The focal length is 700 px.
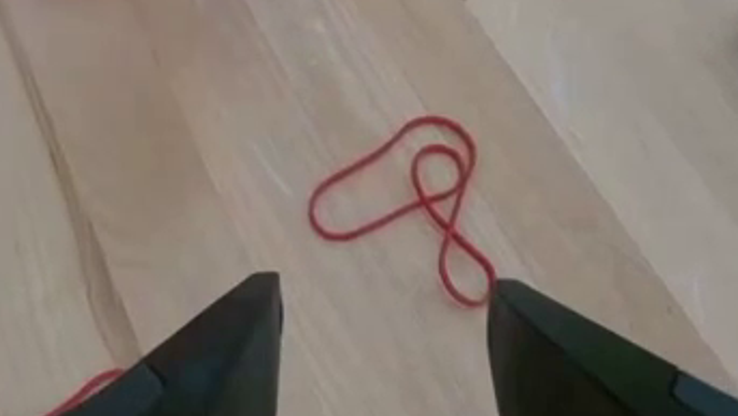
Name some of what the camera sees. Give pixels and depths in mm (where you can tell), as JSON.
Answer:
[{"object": "pale wooden worktop", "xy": [173, 72], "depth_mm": 278}, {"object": "twisted red rubber band", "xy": [412, 205]}]

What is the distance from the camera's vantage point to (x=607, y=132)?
30.3 centimetres

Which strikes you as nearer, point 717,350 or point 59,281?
point 59,281

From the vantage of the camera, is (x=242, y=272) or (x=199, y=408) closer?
(x=199, y=408)

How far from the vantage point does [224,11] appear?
0.967 feet

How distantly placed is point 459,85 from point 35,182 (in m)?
0.17

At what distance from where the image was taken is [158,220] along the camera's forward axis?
0.25 metres

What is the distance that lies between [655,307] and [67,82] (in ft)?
0.80

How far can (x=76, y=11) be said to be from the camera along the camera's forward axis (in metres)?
0.28

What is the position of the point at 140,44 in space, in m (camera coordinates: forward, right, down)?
(0.280, -0.095, -0.068)

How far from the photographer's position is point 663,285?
0.28m

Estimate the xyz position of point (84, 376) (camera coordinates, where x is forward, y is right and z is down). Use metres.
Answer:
(0.222, -0.092, 0.054)

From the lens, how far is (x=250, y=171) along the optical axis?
26.5cm

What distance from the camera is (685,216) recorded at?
292 millimetres

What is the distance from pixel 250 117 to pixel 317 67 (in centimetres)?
3.7

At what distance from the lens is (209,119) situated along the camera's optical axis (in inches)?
10.68

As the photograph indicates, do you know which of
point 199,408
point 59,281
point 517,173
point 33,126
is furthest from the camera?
point 517,173

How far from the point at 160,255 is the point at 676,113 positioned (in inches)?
9.01
